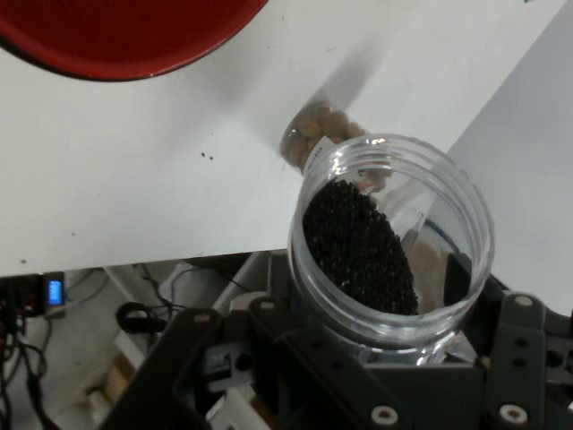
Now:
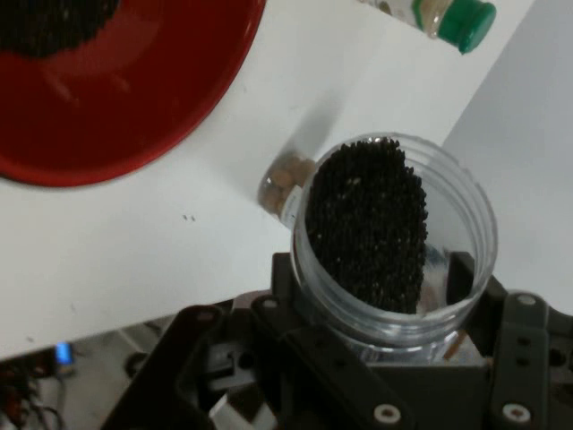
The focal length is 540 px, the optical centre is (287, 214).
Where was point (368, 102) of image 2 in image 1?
[407, 60]
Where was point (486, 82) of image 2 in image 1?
[523, 63]
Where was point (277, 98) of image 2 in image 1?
[316, 35]
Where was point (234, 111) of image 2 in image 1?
[269, 42]
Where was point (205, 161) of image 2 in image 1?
[231, 95]
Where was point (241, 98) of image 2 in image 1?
[279, 27]
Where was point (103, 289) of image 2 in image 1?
[107, 222]
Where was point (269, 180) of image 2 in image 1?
[294, 130]
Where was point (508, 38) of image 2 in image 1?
[554, 16]
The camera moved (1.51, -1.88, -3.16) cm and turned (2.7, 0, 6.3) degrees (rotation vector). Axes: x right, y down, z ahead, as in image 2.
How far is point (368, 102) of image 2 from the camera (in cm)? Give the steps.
In image 1: (407, 60)
Lens distortion: small
Corrected for the turn = (407, 60) rotated by (-2.7, 0, -6.3) degrees = (389, 75)
Disparity in y = 75 - 102 = -27 px
Pixels from centre = 75 - 214 = -139 px
Depth = (focal length × move down - pixels from centre × move ahead) / disparity = (540 × (-1.88) - (-139) × (-3.16)) / (-27) = (-1015.2 - 439.24) / (-27) = -1454.44 / (-27) = 53.9 cm
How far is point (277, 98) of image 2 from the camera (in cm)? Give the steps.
In image 1: (316, 35)
Lens distortion: small
Corrected for the turn = (316, 35) rotated by (-2.7, 0, -6.3) degrees = (297, 61)
Disparity in y = 61 - 98 = -37 px
Pixels from centre = 61 - 214 = -153 px
Depth = (focal length × move down - pixels from centre × move ahead) / disparity = (540 × (-1.88) - (-153) × (-3.16)) / (-37) = (-1015.2 - 483.48) / (-37) = -1498.68 / (-37) = 40.5 cm
